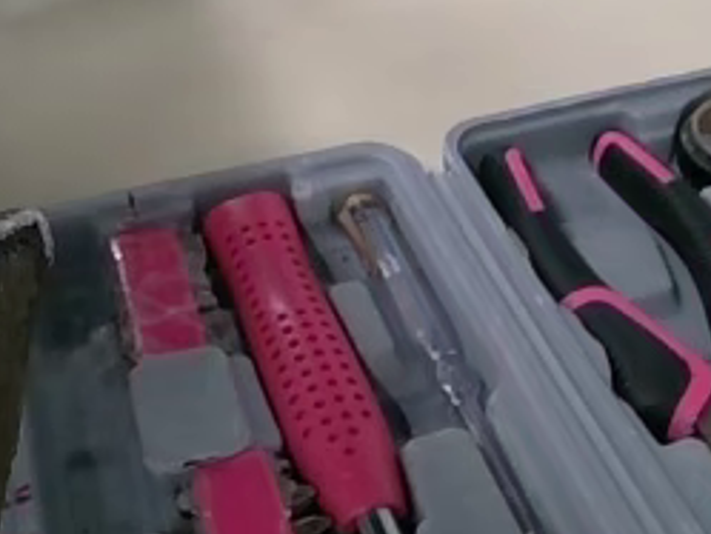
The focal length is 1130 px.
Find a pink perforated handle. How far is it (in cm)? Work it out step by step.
Pixel: (315, 384)
Edges: (262, 379), (349, 342)
Span in the image = sqrt((349 - 262)**2 + (379 - 342)**2) = 95 px
True span ~ 2.1 cm
Depth = focal length * true span / span in the image = 1130 * 2.1 / 95 = 25.0 cm
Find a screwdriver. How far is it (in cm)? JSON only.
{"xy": [372, 232], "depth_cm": 28.9}
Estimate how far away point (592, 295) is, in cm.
26.9
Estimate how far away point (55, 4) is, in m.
0.400
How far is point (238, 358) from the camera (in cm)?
25.9
